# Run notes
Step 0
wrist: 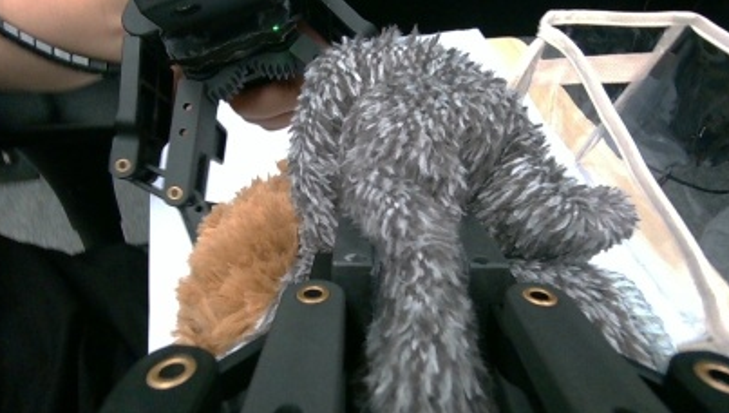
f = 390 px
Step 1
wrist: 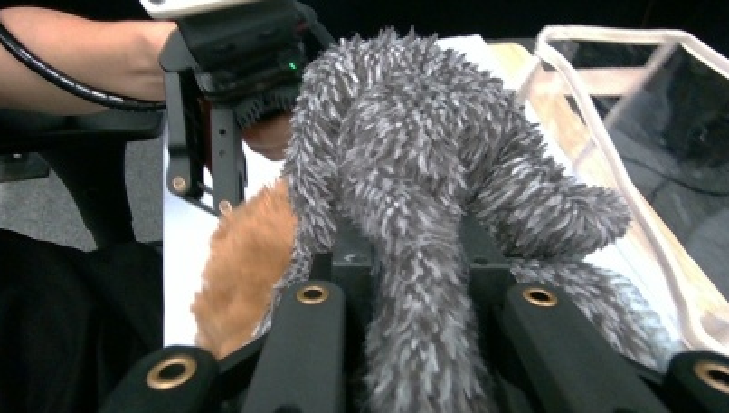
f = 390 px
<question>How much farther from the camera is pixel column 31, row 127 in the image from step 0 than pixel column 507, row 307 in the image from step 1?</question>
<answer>332 millimeters</answer>
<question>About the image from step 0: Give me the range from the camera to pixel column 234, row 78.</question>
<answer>160 millimeters</answer>
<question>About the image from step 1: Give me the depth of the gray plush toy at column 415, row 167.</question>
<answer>90 millimeters</answer>
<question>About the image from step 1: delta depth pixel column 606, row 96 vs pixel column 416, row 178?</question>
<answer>299 millimeters</answer>
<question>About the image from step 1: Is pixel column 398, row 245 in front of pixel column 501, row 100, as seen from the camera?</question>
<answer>yes</answer>
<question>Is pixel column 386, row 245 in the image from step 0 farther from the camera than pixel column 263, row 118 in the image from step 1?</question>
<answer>no</answer>
